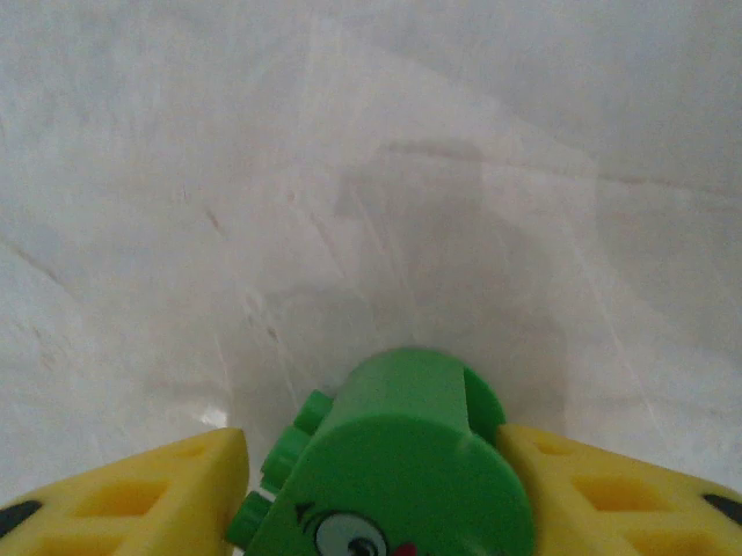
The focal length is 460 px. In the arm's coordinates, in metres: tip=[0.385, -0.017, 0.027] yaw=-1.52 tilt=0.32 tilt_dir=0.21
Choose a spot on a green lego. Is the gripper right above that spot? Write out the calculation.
Green lego: at (390, 468)
Going straight down, the gripper lands at: (368, 451)
Offset right in the picture ≈ 0.005 m
Offset up in the picture ≈ 0.012 m (measured in the arm's xy plane; from this camera angle, the point appears below the landing spot)
Picture right, in the arm's axes = (cos(yaw), sin(yaw)) = (cos(-1.52), sin(-1.52)) = (0.051, -0.999)
Picture up, in the arm's axes = (-sin(yaw), cos(yaw)) = (0.999, 0.051)
Move = offset right × picture right + offset up × picture up = 0.005 × (0.051, -0.999) + 0.012 × (0.999, 0.051) = (0.012, -0.004) m
Goal = tip + move = (0.385, -0.017) + (0.012, -0.004) = (0.397, -0.021) m
Length of the move = √(0.012² + (-0.004)²) = 0.013 m
Lined up (within 0.02 m)? 0.013 < 0.02, so yes
